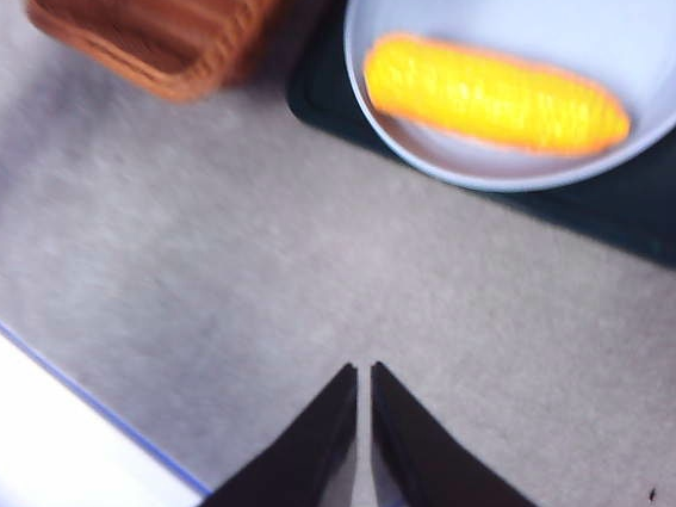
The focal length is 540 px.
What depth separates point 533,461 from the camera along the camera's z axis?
10.30 inches

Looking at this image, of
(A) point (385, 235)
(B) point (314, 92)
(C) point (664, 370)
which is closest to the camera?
(C) point (664, 370)

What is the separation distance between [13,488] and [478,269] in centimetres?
35.1

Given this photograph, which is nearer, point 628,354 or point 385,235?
point 628,354

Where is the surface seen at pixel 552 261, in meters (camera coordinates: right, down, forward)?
(0.112, 0.004, 0.276)

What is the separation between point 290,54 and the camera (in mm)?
361

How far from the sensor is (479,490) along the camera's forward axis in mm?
71

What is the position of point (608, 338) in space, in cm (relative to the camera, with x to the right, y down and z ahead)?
(13.2, 4.2, 25.9)

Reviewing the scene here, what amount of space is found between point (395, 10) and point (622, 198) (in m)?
0.17

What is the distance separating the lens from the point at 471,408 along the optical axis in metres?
0.28

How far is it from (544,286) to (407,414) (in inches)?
8.08

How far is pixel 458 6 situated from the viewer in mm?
316

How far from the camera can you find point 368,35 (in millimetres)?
317

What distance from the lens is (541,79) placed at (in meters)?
0.26

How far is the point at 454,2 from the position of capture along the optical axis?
1.042 ft

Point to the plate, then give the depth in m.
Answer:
(674, 37), 0.263 m

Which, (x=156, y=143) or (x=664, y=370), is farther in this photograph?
(x=156, y=143)

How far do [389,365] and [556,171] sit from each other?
135mm
